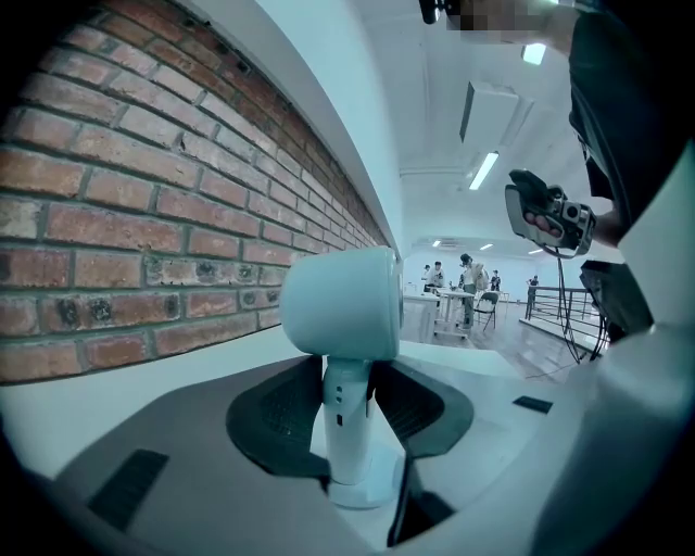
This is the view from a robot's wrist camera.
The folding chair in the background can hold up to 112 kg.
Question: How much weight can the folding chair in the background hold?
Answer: Up to 112 kg

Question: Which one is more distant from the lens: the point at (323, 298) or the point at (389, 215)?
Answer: the point at (389, 215)

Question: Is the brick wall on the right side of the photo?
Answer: No, it's on the left.

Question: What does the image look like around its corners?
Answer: The corners are dark, as the fisheye view fades to black there.

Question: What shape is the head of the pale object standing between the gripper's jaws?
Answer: It is a thick, rounded drum shape, like a short cylinder on its side.

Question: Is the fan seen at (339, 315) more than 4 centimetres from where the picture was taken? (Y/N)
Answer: Y

